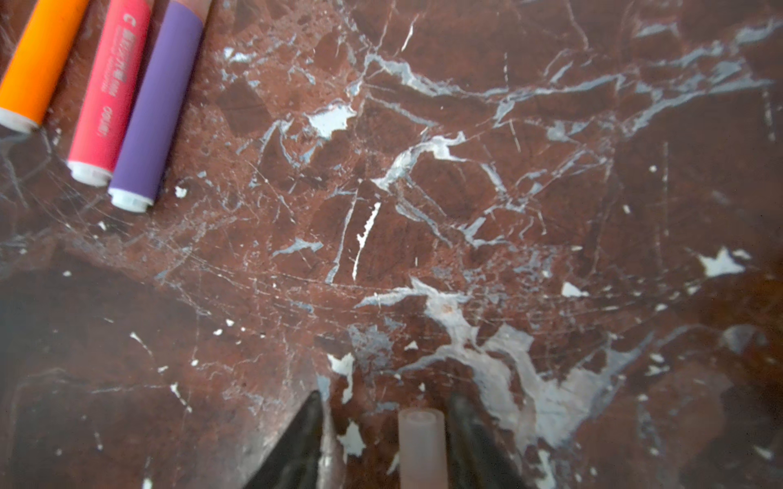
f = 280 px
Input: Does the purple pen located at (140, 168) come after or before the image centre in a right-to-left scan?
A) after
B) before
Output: A
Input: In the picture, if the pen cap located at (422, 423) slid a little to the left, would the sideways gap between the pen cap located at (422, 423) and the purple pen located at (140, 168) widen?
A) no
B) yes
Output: A
